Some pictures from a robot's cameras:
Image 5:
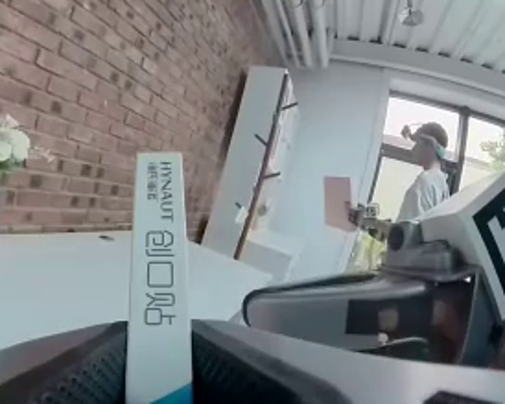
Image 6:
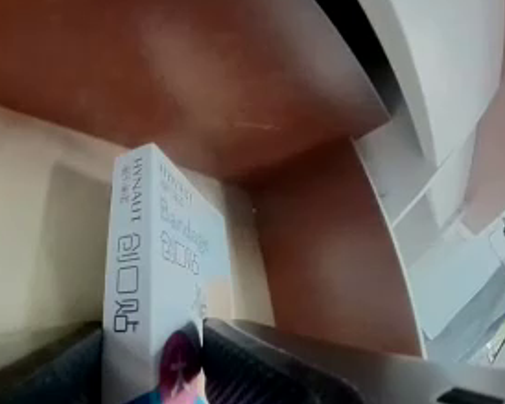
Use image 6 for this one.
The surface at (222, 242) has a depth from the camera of 140 mm.
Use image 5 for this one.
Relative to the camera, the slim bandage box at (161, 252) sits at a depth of 99 mm.
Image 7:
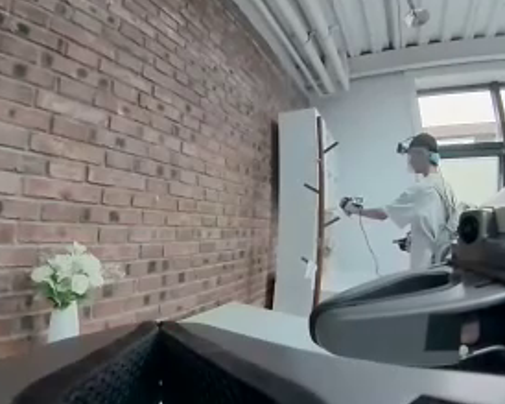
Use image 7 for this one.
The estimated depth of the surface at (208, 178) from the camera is 1224 mm.
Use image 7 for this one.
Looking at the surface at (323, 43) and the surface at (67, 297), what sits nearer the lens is the surface at (67, 297).
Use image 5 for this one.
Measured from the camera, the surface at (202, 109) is 1468 mm away.
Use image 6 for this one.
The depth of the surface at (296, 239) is 215 mm.
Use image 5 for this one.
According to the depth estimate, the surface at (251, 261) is 1761 mm from the camera.
